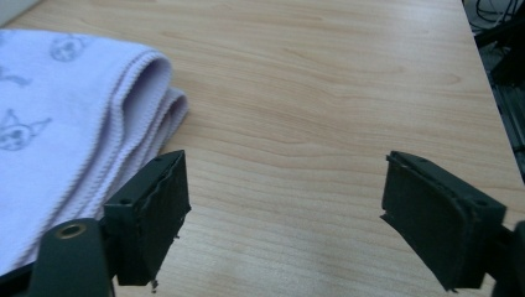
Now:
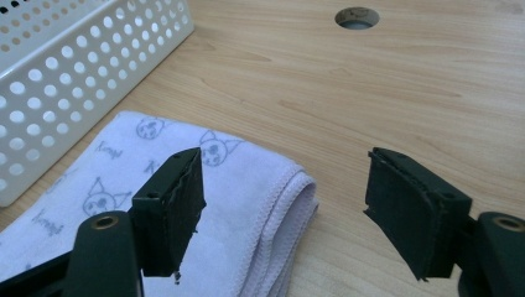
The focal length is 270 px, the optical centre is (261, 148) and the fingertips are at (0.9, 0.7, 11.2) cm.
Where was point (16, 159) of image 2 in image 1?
out of view
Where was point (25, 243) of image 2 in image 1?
out of view
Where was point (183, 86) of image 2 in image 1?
[59, 25]
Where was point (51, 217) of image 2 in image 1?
out of view
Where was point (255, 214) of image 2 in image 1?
[103, 87]
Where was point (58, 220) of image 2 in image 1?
out of view
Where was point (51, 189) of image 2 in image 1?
out of view
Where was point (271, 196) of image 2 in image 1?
[121, 68]
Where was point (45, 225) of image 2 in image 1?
out of view
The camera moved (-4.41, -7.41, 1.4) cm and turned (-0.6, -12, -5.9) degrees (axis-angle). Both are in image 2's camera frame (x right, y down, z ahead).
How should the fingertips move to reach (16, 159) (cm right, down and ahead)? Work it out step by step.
In image 1: out of view, so can't triangulate
Depth by eye ≈ 20.6 cm
Right of the camera ≈ -18.9 cm
Down from the camera ≈ 0.8 cm
Offset = (right, down, depth) - fingertips = (-18.9, 0.8, 20.6) - (0.9, 0.7, 11.2) = (-19.8, 0.1, 9.4) cm
Between the fingers? no
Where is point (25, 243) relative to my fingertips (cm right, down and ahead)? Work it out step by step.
In image 1: out of view, so can't triangulate
Depth by eye ≈ 15.9 cm
Right of the camera ≈ -14.1 cm
Down from the camera ≈ 5.7 cm
Offset = (right, down, depth) - fingertips = (-14.1, 5.7, 15.9) - (0.9, 0.7, 11.2) = (-15.0, 5.0, 4.7) cm
Between the fingers? no
